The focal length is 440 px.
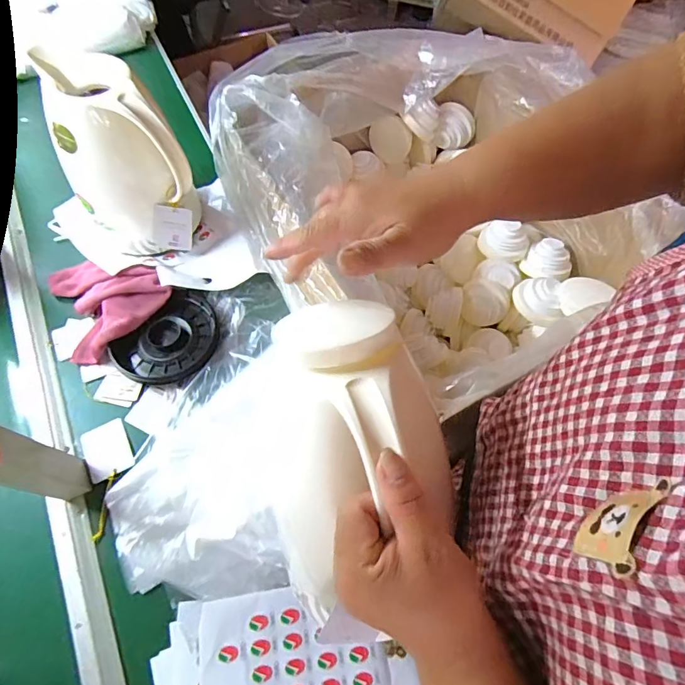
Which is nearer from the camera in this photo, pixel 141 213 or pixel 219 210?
pixel 141 213

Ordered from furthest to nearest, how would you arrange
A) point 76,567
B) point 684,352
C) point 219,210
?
point 219,210
point 76,567
point 684,352

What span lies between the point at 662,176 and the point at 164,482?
56.6cm

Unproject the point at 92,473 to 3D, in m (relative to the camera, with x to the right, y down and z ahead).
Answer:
(-0.305, 0.159, 0.535)

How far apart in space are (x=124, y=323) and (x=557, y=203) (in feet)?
1.74

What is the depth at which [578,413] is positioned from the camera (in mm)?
249

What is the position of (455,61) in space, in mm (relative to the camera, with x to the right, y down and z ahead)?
(188, -467, 732)

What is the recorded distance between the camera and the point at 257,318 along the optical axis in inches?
25.11

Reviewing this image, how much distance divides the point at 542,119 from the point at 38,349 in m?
0.66

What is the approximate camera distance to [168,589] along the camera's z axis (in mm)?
478

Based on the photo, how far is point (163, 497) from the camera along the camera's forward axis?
1.693 ft

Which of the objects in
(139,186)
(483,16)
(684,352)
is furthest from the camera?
(483,16)

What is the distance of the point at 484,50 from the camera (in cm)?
72.2

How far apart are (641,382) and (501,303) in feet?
1.90

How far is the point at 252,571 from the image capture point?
19.02 inches

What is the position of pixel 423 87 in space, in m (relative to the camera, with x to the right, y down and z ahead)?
(0.141, -0.445, 0.766)

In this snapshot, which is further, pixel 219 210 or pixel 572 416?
pixel 219 210

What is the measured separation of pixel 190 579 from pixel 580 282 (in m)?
0.70

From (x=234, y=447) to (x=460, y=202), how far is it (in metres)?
0.39

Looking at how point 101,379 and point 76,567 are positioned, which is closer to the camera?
point 76,567

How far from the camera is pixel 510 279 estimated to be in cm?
78.3

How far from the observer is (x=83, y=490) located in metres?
0.52

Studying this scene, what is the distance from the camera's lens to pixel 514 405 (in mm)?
327
